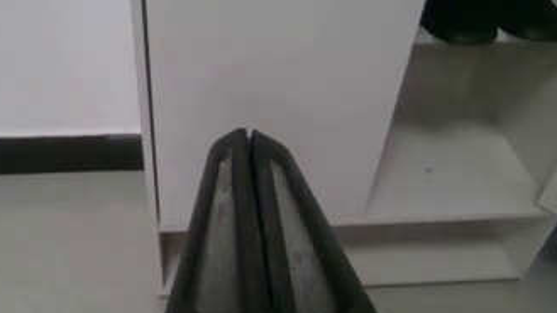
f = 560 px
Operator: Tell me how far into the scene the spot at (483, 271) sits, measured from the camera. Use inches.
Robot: Depth: 28.7in.
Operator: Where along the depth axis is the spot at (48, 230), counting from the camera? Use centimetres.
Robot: 70.1cm or so.
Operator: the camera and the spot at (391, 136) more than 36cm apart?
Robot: Yep
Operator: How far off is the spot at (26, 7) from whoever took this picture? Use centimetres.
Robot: Somewhere near 62.7cm.
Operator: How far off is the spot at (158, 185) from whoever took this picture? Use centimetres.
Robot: The depth is 51.6cm.
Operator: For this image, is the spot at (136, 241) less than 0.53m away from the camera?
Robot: Nope
